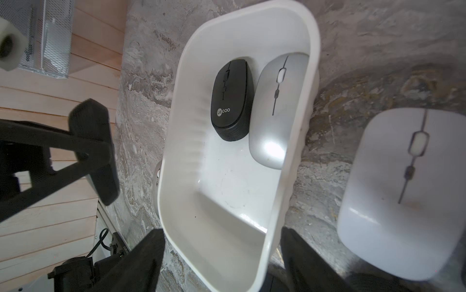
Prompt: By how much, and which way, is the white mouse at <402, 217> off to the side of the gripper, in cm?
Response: 11.7 centimetres right

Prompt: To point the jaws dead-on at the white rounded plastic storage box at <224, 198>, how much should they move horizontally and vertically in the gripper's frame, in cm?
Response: 0.1 centimetres left, 8.0 centimetres down

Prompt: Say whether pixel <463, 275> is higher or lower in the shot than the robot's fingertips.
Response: lower

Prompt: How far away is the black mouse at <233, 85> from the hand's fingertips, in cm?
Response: 15.5 centimetres

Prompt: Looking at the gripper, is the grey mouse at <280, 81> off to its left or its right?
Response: right

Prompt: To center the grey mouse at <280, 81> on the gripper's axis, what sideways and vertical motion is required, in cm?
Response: 5.6 centimetres right, 6.7 centimetres up

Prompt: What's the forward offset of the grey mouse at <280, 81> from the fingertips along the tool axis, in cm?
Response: 11.0 centimetres

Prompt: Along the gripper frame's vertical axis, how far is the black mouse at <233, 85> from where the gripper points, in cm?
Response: 5.8 centimetres up

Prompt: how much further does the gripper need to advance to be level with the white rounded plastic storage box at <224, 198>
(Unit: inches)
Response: 4.4 inches

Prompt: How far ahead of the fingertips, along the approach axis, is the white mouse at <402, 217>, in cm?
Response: 1.4 centimetres

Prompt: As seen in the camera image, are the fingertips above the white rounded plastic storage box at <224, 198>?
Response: no

